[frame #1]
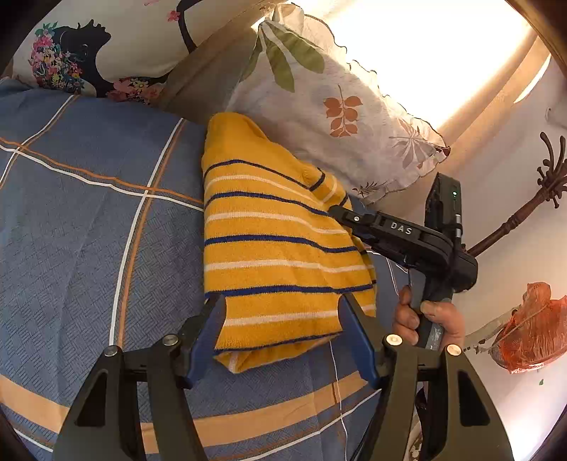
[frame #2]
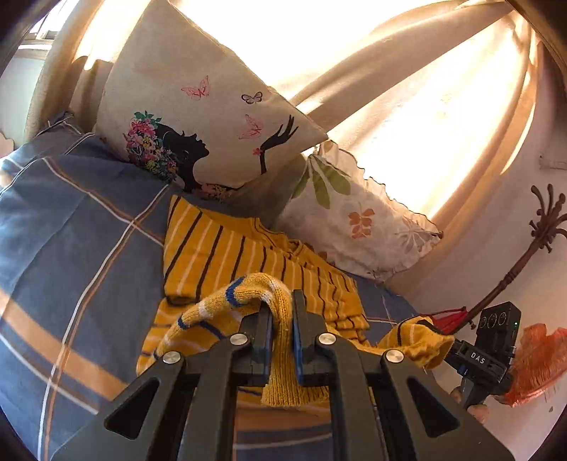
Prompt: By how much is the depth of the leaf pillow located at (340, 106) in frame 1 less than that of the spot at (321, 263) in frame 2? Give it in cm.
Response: 21.5

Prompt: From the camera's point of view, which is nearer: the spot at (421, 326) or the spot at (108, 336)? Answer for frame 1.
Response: spot at (108, 336)

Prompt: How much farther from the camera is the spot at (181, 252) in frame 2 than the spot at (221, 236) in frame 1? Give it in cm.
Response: 9.4

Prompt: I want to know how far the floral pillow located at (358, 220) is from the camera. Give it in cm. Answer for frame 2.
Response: 46.8

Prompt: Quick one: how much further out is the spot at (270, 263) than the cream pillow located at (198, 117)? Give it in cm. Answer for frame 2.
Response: 9.3

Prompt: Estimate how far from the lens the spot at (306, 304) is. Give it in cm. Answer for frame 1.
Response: 16.2

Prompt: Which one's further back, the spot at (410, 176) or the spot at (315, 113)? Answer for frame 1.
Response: spot at (410, 176)

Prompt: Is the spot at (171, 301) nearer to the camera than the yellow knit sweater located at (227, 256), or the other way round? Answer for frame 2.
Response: spot at (171, 301)

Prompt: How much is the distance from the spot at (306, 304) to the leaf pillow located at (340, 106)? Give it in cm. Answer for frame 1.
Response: 29.0

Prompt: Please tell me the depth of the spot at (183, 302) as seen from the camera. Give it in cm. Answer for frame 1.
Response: 15.6

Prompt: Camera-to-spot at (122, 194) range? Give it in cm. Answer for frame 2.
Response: 26.9

